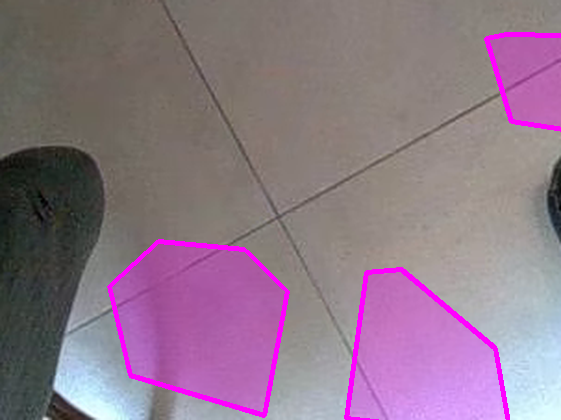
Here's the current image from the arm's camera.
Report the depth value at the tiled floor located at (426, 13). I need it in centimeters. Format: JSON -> {"answer_cm": 60.1}
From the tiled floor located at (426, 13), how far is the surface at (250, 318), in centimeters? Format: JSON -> {"answer_cm": 29.7}
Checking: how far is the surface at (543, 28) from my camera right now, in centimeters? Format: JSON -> {"answer_cm": 58.2}
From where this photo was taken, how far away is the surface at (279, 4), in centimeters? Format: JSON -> {"answer_cm": 63.1}
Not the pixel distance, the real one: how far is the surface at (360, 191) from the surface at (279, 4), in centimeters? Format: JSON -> {"answer_cm": 17.3}
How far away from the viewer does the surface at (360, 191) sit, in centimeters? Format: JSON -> {"answer_cm": 63.0}
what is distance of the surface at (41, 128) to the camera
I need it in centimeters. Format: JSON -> {"answer_cm": 69.9}
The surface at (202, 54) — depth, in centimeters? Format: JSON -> {"answer_cm": 65.3}
